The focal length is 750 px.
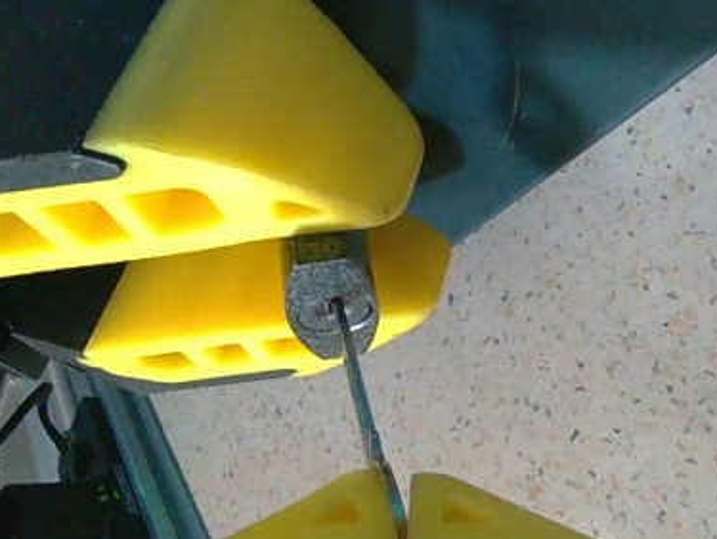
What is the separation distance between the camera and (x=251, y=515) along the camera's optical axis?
0.372m

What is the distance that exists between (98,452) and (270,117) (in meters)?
0.470

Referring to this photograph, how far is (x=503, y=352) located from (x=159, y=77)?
0.646 feet

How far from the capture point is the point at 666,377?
0.694 feet

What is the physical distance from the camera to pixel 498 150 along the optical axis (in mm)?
108

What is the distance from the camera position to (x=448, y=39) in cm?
10.0

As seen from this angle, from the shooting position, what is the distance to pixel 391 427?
0.301m

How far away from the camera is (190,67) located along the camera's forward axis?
0.086 metres

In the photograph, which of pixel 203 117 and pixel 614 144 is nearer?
pixel 203 117

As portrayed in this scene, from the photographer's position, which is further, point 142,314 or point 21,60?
point 142,314

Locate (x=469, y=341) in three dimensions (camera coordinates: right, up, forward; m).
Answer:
(0.041, -0.026, 0.274)

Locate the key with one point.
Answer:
(358, 404)

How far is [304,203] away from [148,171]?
19 millimetres

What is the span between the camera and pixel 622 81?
0.288 ft

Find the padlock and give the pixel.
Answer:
(329,293)

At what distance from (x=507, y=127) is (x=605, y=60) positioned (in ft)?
0.064

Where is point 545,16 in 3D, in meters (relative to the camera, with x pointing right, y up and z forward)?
(0.023, 0.031, 0.088)

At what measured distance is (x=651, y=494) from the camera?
21.0 cm

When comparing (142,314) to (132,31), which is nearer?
(132,31)
